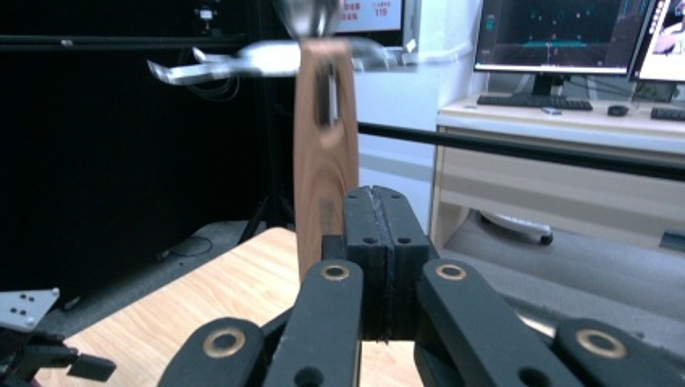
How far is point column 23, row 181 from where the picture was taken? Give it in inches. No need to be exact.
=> about 45 in
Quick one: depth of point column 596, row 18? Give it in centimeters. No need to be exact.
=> about 137 cm
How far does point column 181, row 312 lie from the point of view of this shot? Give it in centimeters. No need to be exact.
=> about 57 cm
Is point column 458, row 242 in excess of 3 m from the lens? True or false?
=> false
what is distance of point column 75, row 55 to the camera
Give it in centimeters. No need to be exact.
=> about 115 cm
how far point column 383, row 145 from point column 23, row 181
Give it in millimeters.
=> about 1356 mm
